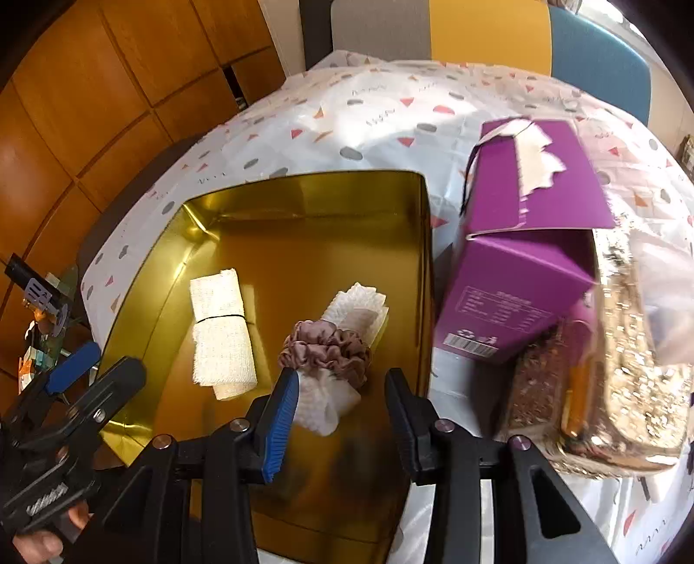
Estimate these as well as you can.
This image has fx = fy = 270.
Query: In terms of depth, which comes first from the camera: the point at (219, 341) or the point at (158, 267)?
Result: point at (219, 341)
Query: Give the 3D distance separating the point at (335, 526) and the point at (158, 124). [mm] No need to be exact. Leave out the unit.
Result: 1204
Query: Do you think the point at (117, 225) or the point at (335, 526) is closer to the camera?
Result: point at (335, 526)
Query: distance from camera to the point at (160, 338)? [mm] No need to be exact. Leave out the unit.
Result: 237
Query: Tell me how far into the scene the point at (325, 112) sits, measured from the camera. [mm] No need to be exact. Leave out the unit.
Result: 383
